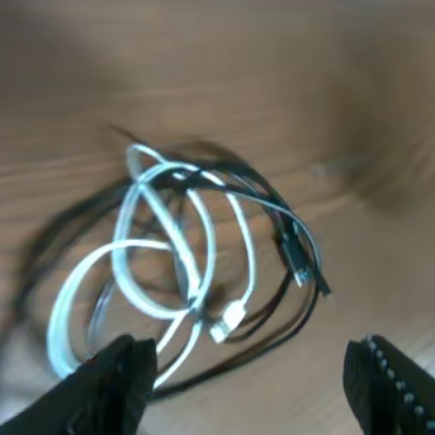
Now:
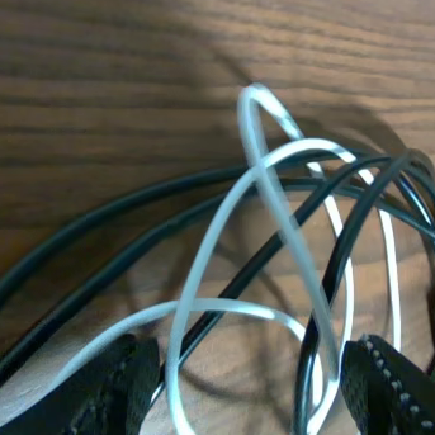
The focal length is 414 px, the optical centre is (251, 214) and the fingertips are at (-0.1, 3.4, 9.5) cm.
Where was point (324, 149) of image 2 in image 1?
[183, 165]
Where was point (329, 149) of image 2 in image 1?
[186, 165]
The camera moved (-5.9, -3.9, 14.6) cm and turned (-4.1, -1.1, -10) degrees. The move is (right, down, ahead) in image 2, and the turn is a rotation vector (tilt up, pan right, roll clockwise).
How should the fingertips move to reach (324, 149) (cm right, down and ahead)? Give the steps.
Match in image 1: (183, 165)
Lens distortion: small
Without the rotation = (183, 165) rotated by (4.1, 1.1, 10) degrees = (203, 124)
Disparity in x = 203 − 324 = -121 px
Pixels from centre = 203 − 251 = -48 px
Depth = (focal length × move right − pixels from centre × move ahead) ÷ disparity = (414 × (-5.9) − (-48) × 14.6) ÷ (-121) = (-2442.6 − (-700.8)) ÷ (-121) = -1741.8 ÷ (-121) = 14.4 cm
Right of the camera = (x − centre x) × depth ÷ focal length = (324 − 251) × 14.4 ÷ 414 = 2.5 cm
Down from the camera = (y − centre y) × depth ÷ focal length = (149 − 214) × 14.4 ÷ 414 = -2.3 cm
Offset = (right, down, depth) − fingertips = (2.5, -2.3, 14.4) − (-0.1, 3.4, 9.5) = (2.6, -5.7, 4.9) cm
Is that point where the fingertips would close? no
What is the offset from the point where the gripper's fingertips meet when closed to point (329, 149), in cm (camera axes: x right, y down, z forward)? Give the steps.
Match in image 1: (186, 165)
Lens distortion: small
Without the rotation = (186, 165) rotated by (4.1, 1.1, 10) degrees = (206, 125)
Disparity in x = 206 − 329 = -123 px
Pixels from centre = 206 − 251 = -45 px
Depth = (focal length × move right − pixels from centre × move ahead) ÷ disparity = (414 × (-5.9) − (-45) × 14.6) ÷ (-123) = (-2442.6 − (-657)) ÷ (-123) = -1785.6 ÷ (-123) = 14.5 cm
Right of the camera = (x − centre x) × depth ÷ focal length = (329 − 251) × 14.5 ÷ 414 = 2.7 cm
Down from the camera = (y − centre y) × depth ÷ focal length = (149 − 214) × 14.5 ÷ 414 = -2.3 cm
Offset = (right, down, depth) − fingertips = (2.7, -2.3, 14.5) − (-0.1, 3.4, 9.5) = (2.8, -5.7, 5.0) cm
Is that point where the fingertips would close? no
